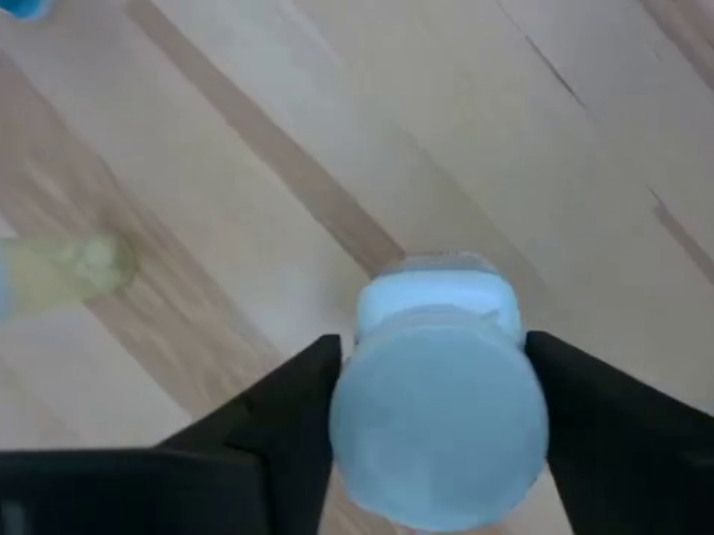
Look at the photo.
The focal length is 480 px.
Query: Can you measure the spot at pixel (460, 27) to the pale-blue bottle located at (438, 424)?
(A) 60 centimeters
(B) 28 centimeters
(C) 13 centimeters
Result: (C)
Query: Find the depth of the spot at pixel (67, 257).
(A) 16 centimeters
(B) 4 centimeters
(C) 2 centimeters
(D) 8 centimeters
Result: (A)
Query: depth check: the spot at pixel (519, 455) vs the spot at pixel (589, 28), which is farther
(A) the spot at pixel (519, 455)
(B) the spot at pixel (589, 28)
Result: (B)
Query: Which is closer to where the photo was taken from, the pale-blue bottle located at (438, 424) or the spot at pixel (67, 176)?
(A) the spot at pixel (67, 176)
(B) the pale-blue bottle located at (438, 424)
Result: (B)
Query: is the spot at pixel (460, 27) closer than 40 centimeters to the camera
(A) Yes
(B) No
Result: (A)
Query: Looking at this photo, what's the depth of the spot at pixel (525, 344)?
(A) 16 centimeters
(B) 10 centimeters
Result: (B)
